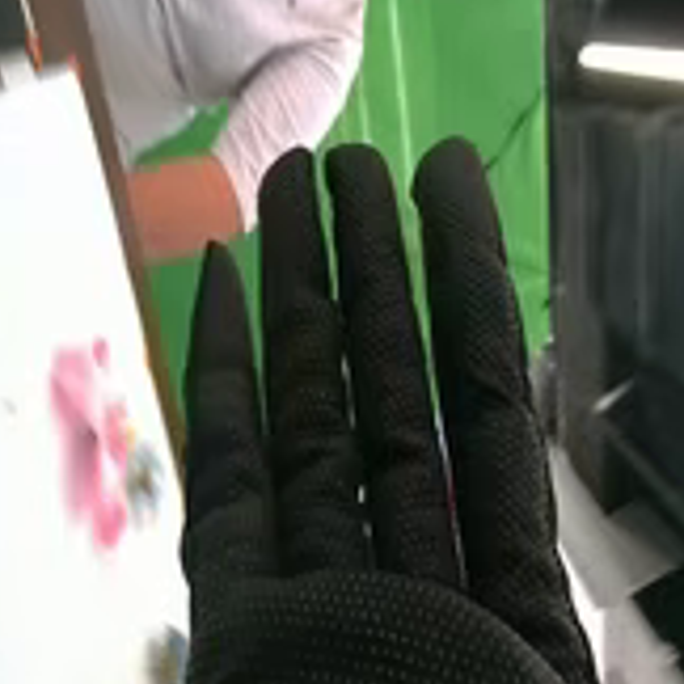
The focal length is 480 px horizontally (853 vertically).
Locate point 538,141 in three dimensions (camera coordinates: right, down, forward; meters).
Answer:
(0.668, -0.383, 1.592)

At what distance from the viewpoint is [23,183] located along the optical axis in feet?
0.975

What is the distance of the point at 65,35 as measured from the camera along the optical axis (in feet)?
1.310

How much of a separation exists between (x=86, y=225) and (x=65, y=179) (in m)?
0.027

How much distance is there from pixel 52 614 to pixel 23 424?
2.30 inches

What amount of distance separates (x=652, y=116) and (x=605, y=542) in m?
1.820

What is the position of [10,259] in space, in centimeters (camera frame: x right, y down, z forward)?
(-18.2, -2.5, 27.1)

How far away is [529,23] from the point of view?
1.522 metres

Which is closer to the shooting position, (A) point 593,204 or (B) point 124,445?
(B) point 124,445

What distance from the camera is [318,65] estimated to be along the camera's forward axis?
2.575 ft

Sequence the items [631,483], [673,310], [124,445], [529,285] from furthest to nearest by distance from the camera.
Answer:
[631,483]
[673,310]
[529,285]
[124,445]

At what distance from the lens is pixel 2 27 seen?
11.98 inches

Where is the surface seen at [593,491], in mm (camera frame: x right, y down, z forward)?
(1934, 649, 3539)

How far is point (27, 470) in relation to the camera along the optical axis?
0.835ft

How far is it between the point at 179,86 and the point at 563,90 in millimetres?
2790

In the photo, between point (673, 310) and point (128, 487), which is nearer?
point (128, 487)

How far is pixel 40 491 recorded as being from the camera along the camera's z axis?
10.34 inches

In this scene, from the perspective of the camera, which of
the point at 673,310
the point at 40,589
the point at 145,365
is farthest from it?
the point at 673,310

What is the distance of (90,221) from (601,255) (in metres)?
2.844

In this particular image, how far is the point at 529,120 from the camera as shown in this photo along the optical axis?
1.577m

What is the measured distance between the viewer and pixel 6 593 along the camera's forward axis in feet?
0.737

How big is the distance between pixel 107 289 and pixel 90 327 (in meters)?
0.044

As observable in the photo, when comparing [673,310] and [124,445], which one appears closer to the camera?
[124,445]
